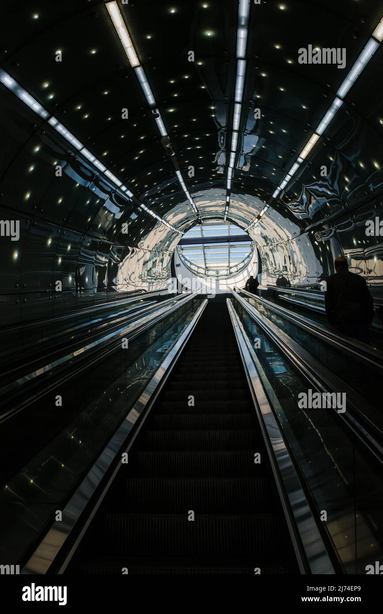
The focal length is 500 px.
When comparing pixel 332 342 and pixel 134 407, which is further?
pixel 134 407

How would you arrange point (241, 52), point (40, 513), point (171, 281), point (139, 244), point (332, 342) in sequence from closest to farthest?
point (40, 513), point (332, 342), point (241, 52), point (139, 244), point (171, 281)

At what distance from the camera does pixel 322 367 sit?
14.3 feet

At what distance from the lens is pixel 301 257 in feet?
67.1

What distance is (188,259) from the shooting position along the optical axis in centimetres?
5894

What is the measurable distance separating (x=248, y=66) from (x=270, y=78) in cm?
51

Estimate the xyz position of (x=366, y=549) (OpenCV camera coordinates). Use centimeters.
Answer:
(83, 114, 238)

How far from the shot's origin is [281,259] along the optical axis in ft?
86.1

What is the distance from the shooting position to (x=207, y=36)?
805cm

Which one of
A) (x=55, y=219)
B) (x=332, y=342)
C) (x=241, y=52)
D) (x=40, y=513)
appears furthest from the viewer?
(x=55, y=219)

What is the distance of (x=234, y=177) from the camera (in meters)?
19.4

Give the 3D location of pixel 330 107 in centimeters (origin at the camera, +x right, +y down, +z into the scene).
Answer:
(255, -367, 926)

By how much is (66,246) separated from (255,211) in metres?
13.6

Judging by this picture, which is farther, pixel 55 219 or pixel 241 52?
pixel 55 219

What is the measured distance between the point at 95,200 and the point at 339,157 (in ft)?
21.4

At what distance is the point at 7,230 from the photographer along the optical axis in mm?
9773

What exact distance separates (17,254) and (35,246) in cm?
95

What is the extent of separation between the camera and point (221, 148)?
15125 mm

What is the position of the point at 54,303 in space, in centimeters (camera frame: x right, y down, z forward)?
(-349, -10, 1282)

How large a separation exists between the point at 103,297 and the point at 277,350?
12471mm

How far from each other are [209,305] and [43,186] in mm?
13917

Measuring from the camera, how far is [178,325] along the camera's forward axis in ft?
41.3
